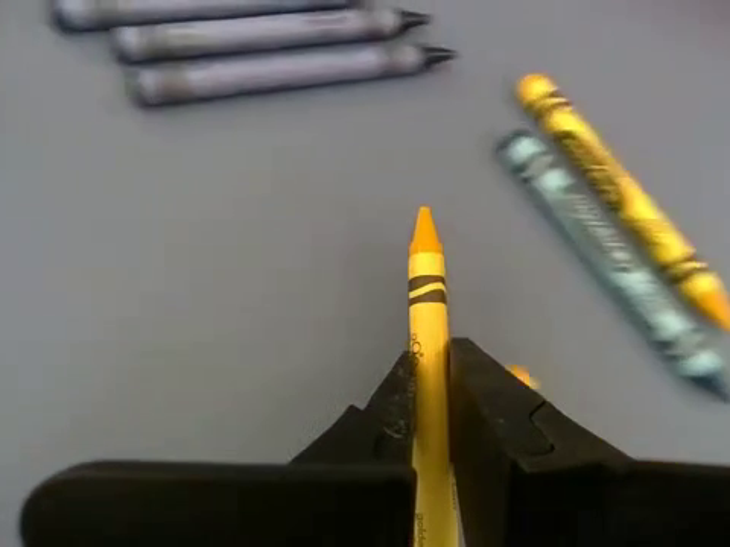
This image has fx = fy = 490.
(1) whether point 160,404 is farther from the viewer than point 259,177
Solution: no
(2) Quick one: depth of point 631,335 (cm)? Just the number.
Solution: 13.0
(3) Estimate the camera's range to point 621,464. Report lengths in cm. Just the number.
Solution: 3.7
